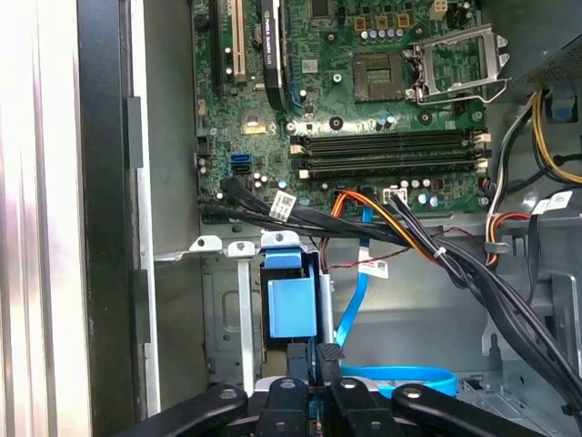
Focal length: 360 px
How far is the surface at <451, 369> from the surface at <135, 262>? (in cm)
Roughly 28.2 cm.
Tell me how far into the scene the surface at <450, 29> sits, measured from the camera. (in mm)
It's about 303 mm away.
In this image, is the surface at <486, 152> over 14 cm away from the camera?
yep
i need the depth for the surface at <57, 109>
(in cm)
Maybe 33.7 cm.
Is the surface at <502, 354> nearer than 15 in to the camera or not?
yep
